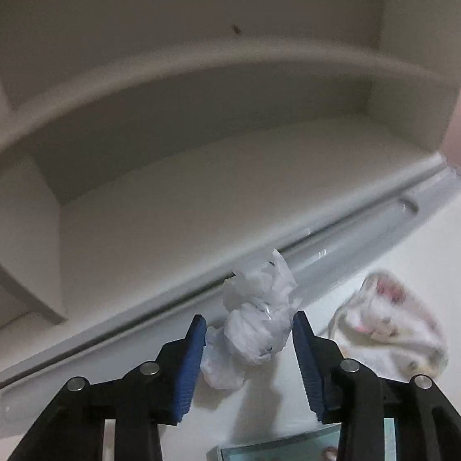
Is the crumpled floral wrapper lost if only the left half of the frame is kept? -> yes
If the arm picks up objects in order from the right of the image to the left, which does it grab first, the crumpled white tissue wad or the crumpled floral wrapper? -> the crumpled floral wrapper
